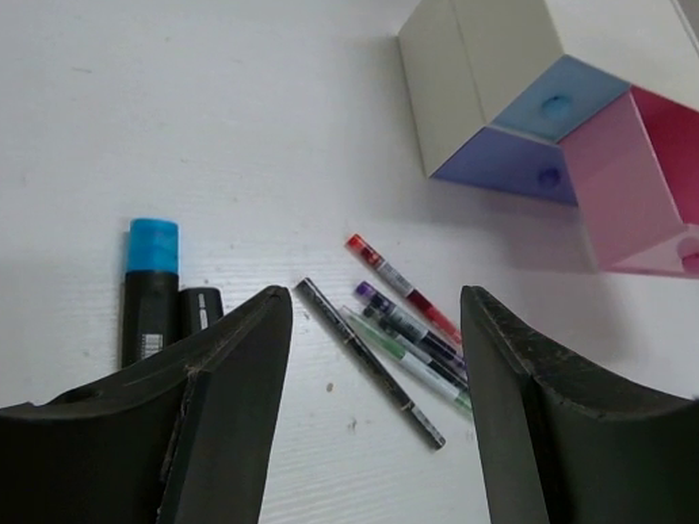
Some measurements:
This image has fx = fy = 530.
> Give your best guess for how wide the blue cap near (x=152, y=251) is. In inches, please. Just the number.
1.0
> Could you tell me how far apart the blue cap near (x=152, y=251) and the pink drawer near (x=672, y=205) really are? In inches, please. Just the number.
12.6
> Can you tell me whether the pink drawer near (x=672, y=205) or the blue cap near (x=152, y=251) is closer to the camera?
blue cap
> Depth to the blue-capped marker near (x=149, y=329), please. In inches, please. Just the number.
10.8
